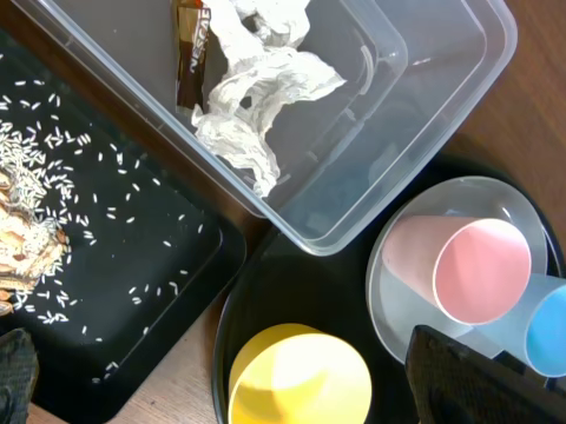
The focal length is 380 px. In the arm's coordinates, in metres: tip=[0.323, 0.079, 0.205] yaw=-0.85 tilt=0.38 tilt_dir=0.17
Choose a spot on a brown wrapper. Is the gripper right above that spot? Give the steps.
Brown wrapper: at (189, 35)
Going straight down, the gripper lands at: (169, 220)
Error right in the picture ≈ 0.012 m
Error up in the picture ≈ 0.128 m
Picture right, in the arm's axes = (cos(yaw), sin(yaw)) = (cos(-0.85), sin(-0.85)) = (0.660, -0.751)
Picture up, in the arm's axes = (-sin(yaw), cos(yaw)) = (0.751, 0.660)
Move = error right × picture right + error up × picture up = 0.012 × (0.660, -0.751) + 0.128 × (0.751, 0.660) = (0.104, 0.075) m
Goal = tip + move = (0.323, 0.079) + (0.104, 0.075) = (0.427, 0.154) m
Length of the move = √(0.104² + 0.075²) = 0.128 m
Lined up (within 0.02 m)? 0.128 ≥ 0.02, so no
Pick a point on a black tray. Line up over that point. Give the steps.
Black tray: at (298, 287)
Going straight down, the gripper lands at: (169, 220)
Error right in the picture ≈ 0.112 m
Error up in the picture ≈ -0.063 m
Picture right, in the arm's axes = (cos(yaw), sin(yaw)) = (cos(-0.85), sin(-0.85)) = (0.660, -0.751)
Picture up, in the arm's axes = (-sin(yaw), cos(yaw)) = (0.751, 0.660)
Move = error right × picture right + error up × picture up = 0.112 × (0.660, -0.751) + (-0.063) × (0.751, 0.660) = (0.027, -0.126) m
Goal = tip + move = (0.323, 0.079) + (0.027, -0.126) = (0.350, -0.047) m
Length of the move = √(0.027² + (-0.126)²) = 0.129 m
Already lined up (within 0.02 m)? 0.129 ≥ 0.02, so no
